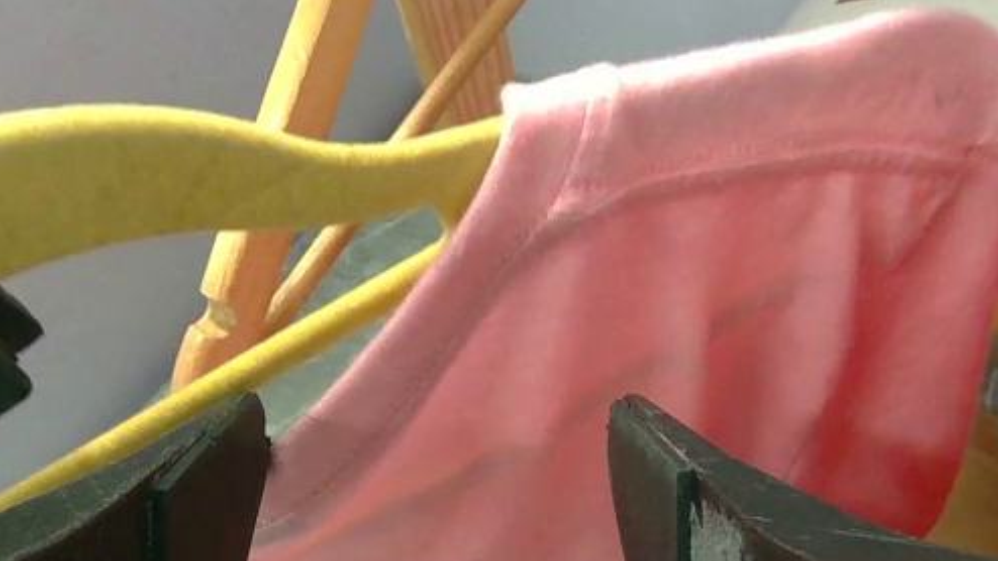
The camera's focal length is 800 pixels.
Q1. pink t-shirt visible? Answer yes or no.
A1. Yes

